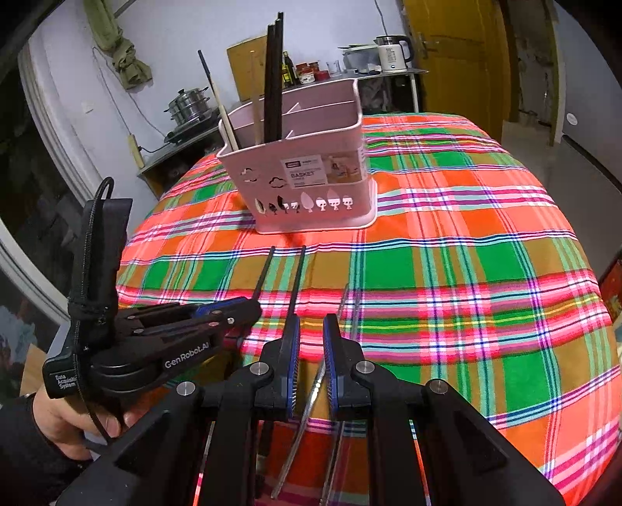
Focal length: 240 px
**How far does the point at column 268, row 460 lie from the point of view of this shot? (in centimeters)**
12cm

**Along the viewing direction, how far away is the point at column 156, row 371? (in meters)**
0.09m

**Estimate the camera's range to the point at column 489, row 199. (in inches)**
8in

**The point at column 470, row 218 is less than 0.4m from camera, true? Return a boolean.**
true

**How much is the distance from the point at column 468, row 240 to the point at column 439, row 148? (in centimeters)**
20cm

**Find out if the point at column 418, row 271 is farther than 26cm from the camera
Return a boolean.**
false

